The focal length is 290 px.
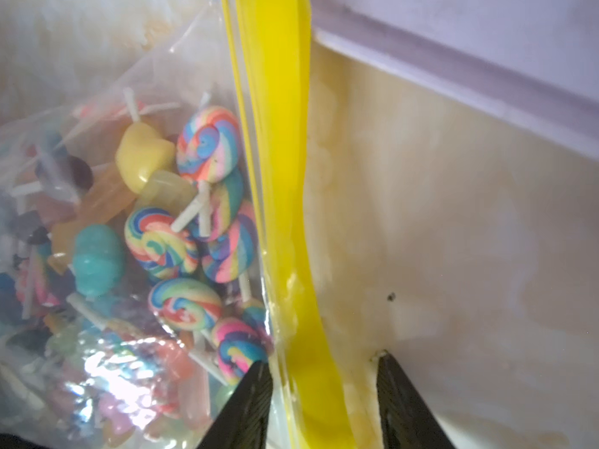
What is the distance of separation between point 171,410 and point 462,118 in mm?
140

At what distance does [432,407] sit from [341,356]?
3.2cm

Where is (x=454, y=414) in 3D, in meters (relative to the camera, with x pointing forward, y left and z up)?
(0.088, -0.049, -0.056)

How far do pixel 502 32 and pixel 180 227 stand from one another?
0.338 ft

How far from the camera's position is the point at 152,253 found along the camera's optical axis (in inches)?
4.16

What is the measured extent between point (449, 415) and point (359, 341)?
0.034m

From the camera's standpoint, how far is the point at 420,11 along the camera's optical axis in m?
0.067

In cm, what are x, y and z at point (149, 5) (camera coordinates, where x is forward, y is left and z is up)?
(11.0, 5.5, 7.6)

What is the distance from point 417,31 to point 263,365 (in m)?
0.099

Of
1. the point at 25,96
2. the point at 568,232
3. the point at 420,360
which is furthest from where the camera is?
the point at 25,96

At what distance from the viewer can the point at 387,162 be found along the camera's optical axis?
3.23 inches

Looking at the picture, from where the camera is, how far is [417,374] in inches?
3.60

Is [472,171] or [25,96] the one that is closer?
[472,171]

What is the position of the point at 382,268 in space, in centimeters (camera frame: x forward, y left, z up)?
(9.0, -2.7, -1.3)

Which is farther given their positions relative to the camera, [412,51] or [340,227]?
[340,227]

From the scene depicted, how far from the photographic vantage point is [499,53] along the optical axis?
2.43 inches

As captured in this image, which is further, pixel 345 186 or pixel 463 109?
pixel 345 186

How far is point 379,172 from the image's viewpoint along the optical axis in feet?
0.275

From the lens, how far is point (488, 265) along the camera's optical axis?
0.246 feet

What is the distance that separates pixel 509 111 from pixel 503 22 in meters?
0.018

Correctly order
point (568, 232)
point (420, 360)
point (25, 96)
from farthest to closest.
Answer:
point (25, 96), point (420, 360), point (568, 232)

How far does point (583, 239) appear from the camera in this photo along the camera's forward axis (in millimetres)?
64

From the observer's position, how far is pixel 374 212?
8.7 cm
